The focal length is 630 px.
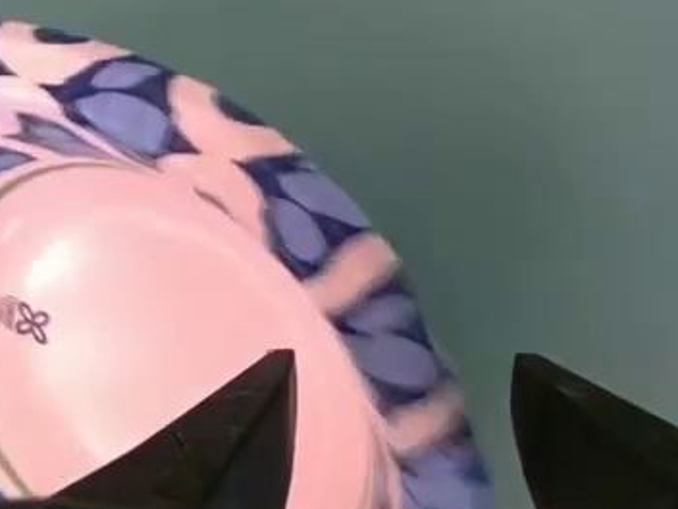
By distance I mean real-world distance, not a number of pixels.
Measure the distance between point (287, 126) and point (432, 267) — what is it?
0.054 m

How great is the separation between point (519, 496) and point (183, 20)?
16.4cm

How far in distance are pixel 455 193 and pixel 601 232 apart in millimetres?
38

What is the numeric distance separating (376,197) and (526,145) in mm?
41

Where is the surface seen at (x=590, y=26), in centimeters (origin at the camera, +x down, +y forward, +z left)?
(-5.3, 14.5, -5.8)

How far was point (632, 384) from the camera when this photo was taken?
0.544 feet

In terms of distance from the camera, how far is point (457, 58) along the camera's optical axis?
15.5 centimetres

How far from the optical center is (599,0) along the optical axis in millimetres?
143

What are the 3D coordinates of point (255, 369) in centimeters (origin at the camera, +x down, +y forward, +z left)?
(1.8, 9.7, 1.3)

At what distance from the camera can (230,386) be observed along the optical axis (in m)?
0.090

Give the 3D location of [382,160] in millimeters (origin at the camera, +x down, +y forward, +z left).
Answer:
(-25, 168, -12)

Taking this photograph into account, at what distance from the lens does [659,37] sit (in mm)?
142

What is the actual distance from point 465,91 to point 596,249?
0.052 meters

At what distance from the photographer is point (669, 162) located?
0.488 feet

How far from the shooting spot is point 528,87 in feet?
0.501

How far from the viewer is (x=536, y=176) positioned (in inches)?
6.23

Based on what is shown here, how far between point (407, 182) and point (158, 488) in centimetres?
12.0

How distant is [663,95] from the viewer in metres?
0.145
